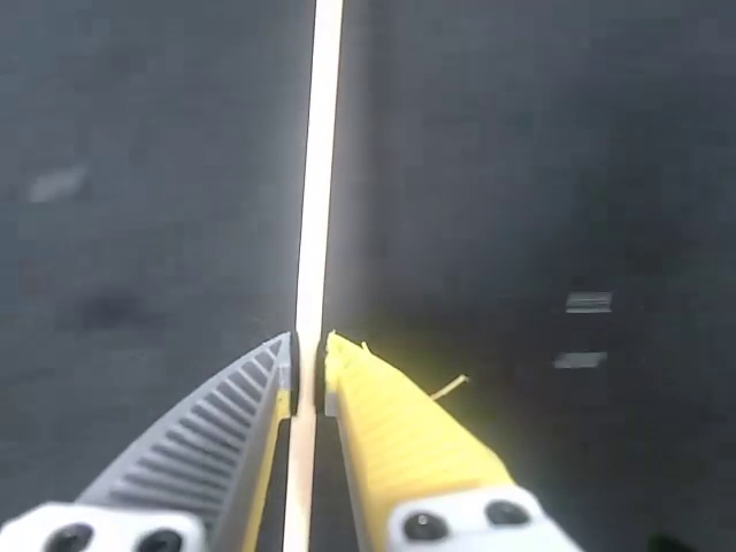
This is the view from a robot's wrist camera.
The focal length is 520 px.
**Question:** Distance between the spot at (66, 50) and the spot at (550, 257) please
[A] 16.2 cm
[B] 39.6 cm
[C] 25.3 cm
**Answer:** [A]

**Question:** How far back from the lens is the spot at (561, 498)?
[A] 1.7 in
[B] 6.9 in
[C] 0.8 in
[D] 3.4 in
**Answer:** [B]

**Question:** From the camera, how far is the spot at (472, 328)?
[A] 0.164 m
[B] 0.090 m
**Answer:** [A]

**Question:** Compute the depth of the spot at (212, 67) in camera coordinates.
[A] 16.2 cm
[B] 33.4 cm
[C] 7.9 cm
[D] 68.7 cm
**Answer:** [A]

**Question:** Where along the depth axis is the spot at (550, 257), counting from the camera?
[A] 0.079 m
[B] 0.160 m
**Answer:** [B]

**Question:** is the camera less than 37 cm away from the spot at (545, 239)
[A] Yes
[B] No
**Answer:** [A]

